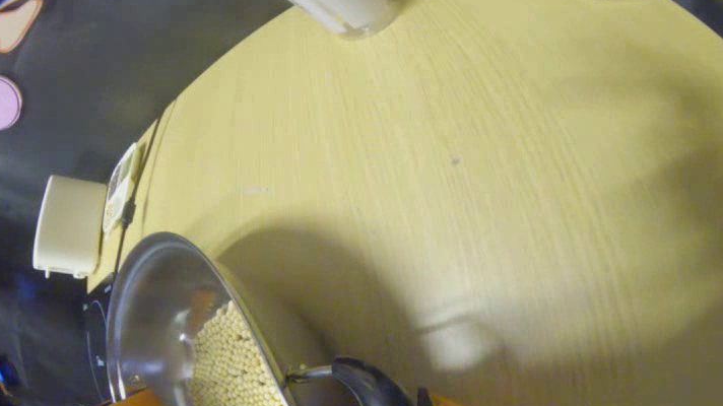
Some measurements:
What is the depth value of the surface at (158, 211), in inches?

15.1

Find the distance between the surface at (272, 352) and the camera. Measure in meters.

0.103

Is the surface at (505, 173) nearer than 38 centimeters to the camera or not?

Yes

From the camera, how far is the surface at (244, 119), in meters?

0.322

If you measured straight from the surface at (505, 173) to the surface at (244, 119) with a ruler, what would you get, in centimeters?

26.8

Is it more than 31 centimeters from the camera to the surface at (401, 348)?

No

